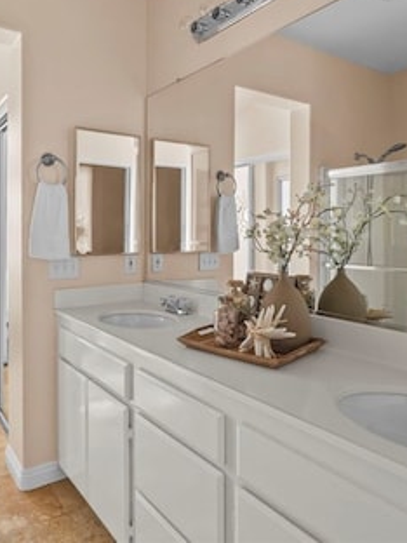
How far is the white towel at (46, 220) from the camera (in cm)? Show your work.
Edges: (49, 182), (48, 260)
Real size ≈ 38.5 cm
Size in pixels = sqrt((49 - 48)^2 + (260 - 182)^2) = 78 px
Focal length ≈ 420 px
Depth = focal length * real size / size in pixels = 420 * 38.5 / 78 = 207.3 cm
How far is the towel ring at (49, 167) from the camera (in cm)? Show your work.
Edges: (34, 170), (68, 170)
Real size ≈ 16.9 cm
Size in pixels = 68 - 34 = 34 px
Depth = focal length * real size / size in pixels = 420 * 16.9 / 34 = 208.8 cm
